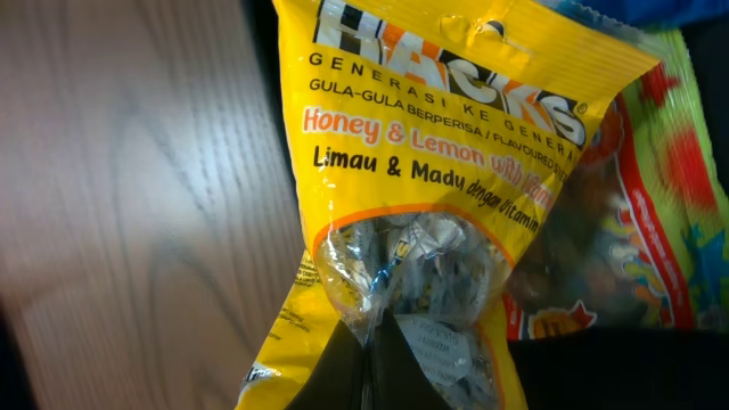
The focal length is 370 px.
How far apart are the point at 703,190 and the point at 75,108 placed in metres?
0.358

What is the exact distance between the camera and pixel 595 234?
0.557 feet

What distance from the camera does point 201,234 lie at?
0.796 ft

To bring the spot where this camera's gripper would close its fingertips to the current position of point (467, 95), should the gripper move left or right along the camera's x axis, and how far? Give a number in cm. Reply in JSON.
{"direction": "right", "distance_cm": 2.9}

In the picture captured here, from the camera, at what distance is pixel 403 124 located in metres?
0.089

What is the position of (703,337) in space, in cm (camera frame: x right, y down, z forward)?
(14.7, 5.8, 15.7)

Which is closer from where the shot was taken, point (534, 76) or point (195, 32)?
point (534, 76)

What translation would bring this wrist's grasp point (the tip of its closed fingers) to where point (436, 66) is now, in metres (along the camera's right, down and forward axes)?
(0.021, -0.073, 0.007)

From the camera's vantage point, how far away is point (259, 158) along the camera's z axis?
22.8 cm

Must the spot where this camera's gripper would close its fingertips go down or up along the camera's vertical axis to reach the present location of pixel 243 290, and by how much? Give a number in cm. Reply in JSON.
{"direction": "down", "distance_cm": 2.3}

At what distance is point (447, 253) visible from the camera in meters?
0.088

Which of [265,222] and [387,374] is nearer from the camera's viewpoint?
[387,374]

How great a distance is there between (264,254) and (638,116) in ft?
0.690

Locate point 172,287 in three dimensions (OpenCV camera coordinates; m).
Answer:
(-0.129, 0.058, 0.252)

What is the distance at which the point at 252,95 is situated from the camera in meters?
0.223

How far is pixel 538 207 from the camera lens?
0.103 meters

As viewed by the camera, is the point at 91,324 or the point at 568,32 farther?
the point at 91,324

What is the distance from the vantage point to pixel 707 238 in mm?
158

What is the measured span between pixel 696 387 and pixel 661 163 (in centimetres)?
9.0

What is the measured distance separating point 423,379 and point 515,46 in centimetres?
9.2

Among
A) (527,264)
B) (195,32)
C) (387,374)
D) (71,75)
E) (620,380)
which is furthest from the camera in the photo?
(71,75)

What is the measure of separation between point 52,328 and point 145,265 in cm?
10.2

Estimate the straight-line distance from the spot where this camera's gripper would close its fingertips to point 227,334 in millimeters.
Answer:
186

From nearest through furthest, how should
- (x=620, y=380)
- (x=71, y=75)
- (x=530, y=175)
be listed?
(x=530, y=175)
(x=620, y=380)
(x=71, y=75)

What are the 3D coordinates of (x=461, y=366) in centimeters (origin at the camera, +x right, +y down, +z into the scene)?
(2.2, 3.6, 8.2)

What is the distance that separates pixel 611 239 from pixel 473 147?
0.387ft

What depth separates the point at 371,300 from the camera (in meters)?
0.077
